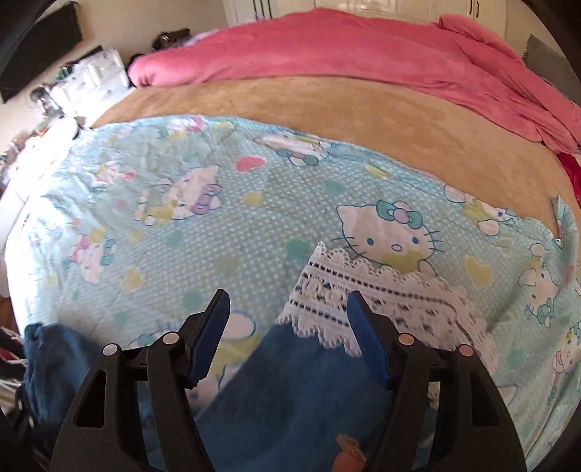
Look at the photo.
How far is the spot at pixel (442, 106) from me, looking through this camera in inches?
12.9
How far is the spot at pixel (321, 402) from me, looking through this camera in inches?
4.6
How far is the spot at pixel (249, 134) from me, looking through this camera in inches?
10.9
